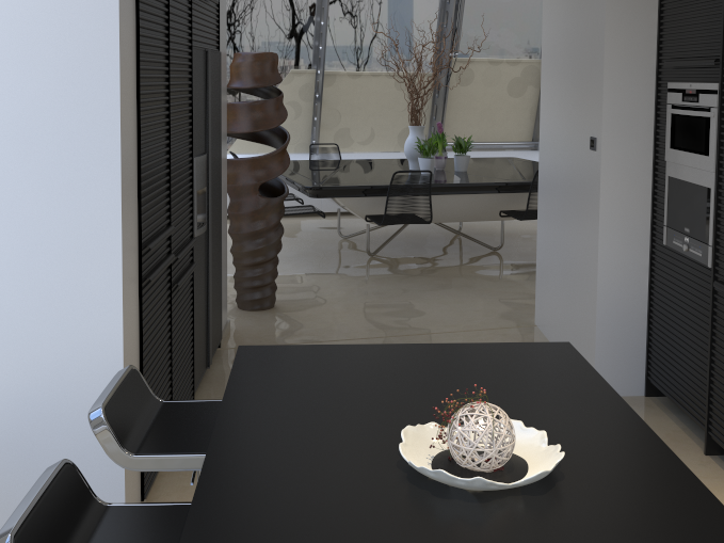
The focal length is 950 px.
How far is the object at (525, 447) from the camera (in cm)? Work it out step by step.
Opposite edges: (403, 459), (563, 452)
Actual size: about 33.4 cm
Size in pixels = sqrt((563 - 403)^2 + (459 - 452)^2) = 160 px
Depth = focal length * actual size / size in pixels = 950 * 33.4 / 160 = 198.3 cm
